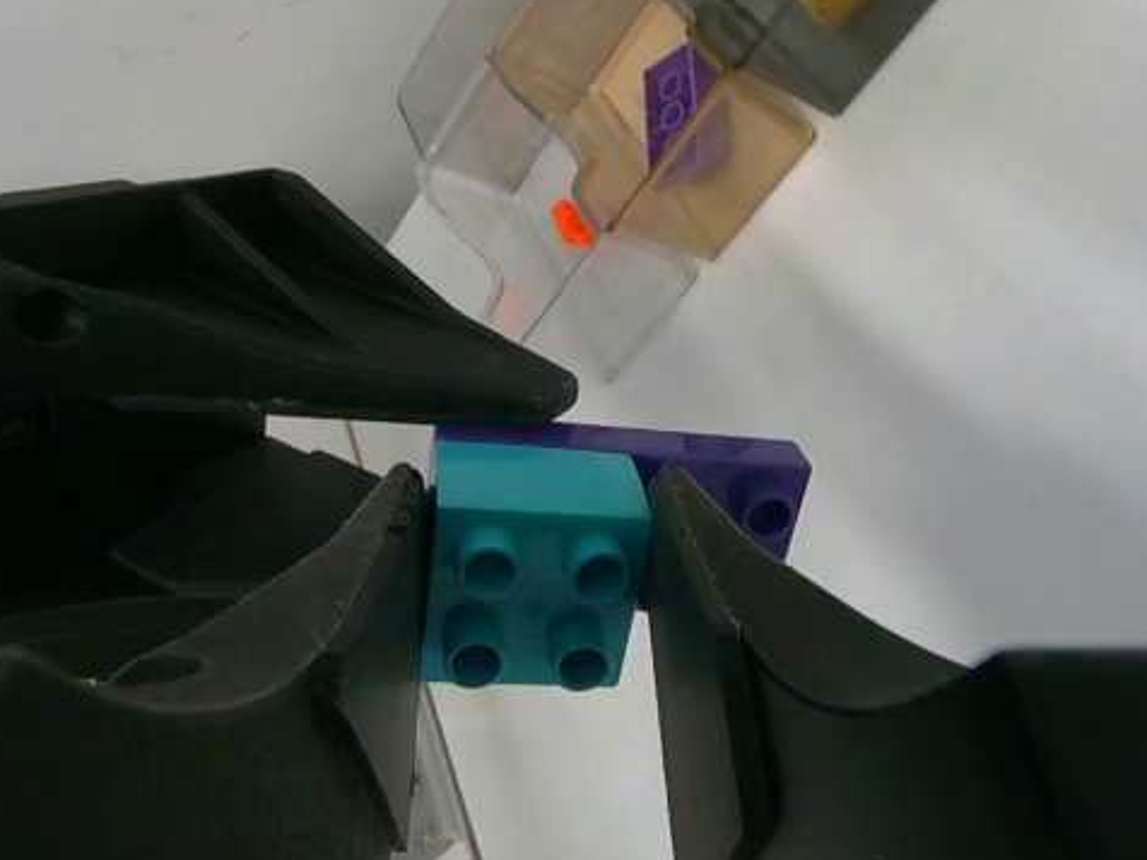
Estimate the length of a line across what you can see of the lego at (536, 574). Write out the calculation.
True size: about 3.5 cm
Opposite edges: (530, 683), (544, 448)
Size in the image = sqrt((544 - 530)^2 + (683 - 448)^2) = 235 px
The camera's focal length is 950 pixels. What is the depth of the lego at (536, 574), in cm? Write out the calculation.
Depth = focal length * true size / size in the image = 950 * 3.5 / 235 = 14.1 cm
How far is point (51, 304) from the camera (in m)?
0.139
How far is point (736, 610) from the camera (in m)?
0.088
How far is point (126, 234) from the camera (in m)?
0.168
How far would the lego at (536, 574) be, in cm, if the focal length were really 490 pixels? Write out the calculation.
Depth = focal length * true size / size in the image = 490 * 3.5 / 235 = 7.3 cm
